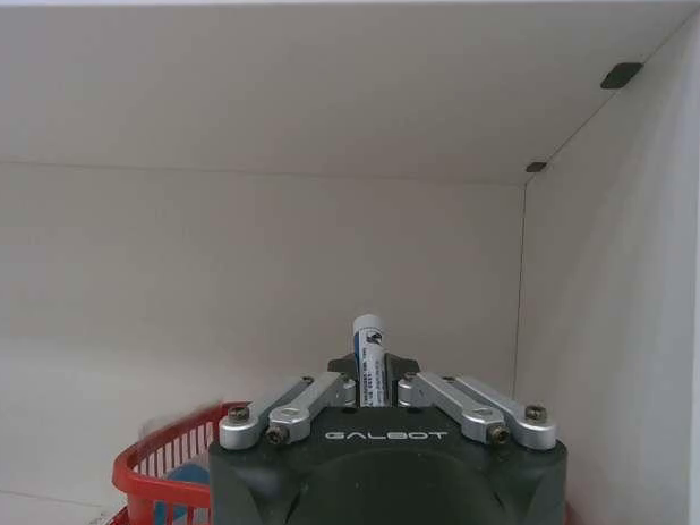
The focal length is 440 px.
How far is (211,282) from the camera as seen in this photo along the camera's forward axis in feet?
1.336

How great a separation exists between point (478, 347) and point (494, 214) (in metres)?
0.112

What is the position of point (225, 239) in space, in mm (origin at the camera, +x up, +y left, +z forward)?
(21, 114, 408)

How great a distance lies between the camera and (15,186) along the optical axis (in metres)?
0.442

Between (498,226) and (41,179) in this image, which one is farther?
(41,179)

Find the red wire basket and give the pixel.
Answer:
(163, 459)

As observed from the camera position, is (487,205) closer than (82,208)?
Yes

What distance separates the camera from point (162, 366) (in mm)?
408

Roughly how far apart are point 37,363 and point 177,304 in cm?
15.6

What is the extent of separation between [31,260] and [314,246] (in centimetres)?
28.7

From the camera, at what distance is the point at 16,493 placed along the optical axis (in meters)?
0.421

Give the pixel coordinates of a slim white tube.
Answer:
(368, 345)

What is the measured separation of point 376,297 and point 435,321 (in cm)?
5.4

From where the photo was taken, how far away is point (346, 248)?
392 millimetres

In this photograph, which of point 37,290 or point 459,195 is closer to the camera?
point 459,195

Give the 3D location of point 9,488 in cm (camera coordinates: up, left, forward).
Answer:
(-21.8, 32.9, 42.3)

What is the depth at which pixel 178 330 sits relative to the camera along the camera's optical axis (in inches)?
16.08

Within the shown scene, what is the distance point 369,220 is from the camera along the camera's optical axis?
1.280 ft

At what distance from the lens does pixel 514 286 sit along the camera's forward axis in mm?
369
